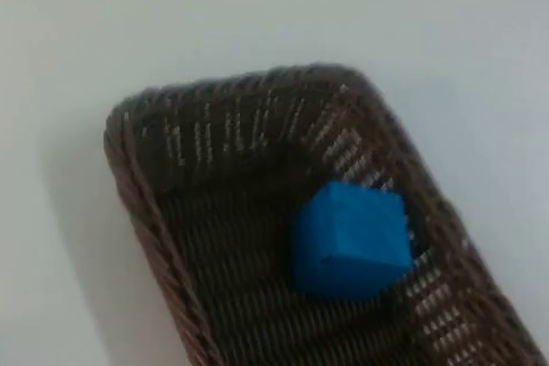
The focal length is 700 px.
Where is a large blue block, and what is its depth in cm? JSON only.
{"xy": [350, 239], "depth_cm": 39.5}
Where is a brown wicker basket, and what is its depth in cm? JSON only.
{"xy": [164, 244], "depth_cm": 35.6}
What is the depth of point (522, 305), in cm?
49.0
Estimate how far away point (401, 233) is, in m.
0.407
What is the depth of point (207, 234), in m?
0.438
